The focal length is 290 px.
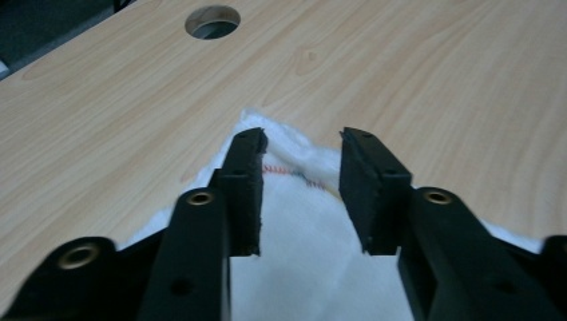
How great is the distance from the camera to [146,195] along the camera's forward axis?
17.3cm

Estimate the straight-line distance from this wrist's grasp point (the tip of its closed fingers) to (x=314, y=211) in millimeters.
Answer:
58

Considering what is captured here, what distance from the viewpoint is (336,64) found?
8.82 inches

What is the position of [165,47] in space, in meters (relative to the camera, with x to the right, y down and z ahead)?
(-0.098, -0.094, 0.240)

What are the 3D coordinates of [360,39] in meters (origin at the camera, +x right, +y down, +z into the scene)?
(0.065, -0.100, 0.238)

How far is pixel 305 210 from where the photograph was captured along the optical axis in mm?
166

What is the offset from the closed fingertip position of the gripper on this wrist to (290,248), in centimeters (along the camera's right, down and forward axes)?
(-0.6, 4.1, 4.3)

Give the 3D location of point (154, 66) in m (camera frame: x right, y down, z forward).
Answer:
(-0.102, -0.075, 0.229)

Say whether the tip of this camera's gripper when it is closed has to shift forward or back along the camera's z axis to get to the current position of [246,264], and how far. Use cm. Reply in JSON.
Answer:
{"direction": "forward", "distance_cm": 3.9}

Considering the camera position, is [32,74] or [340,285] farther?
[32,74]

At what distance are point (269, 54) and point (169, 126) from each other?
0.320 feet

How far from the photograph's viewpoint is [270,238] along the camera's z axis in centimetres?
15.8

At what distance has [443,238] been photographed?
60 millimetres

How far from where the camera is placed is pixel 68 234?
0.533 ft

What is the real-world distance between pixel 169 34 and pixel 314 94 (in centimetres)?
14.1

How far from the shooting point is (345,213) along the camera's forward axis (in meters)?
0.164

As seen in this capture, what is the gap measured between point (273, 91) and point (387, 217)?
5.95 inches

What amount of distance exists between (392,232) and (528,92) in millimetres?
202

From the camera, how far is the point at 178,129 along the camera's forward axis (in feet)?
0.648

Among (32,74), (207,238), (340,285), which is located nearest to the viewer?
(207,238)

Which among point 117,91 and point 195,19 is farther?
point 195,19

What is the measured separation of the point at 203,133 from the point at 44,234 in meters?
0.107

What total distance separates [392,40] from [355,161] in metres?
0.186

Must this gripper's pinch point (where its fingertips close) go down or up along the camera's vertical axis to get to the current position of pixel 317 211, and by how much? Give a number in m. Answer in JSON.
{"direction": "down", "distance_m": 0.023}

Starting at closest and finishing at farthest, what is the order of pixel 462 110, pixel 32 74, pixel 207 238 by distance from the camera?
pixel 207 238, pixel 462 110, pixel 32 74

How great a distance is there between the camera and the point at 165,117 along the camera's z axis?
0.666ft

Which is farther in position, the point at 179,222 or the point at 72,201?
the point at 72,201
